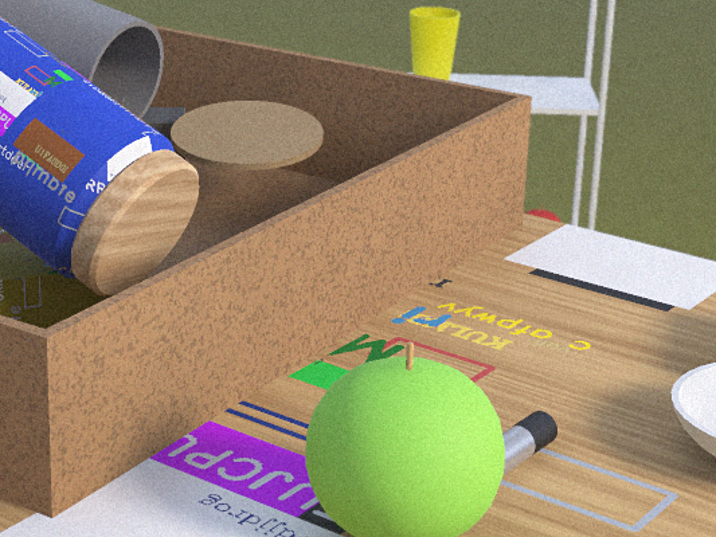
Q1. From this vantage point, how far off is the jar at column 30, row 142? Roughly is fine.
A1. around 749 millimetres

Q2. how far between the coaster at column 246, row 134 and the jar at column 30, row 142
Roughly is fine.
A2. around 227 millimetres

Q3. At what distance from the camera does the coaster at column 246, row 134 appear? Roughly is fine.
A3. around 960 millimetres

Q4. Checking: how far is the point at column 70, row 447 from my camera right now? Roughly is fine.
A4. around 654 millimetres

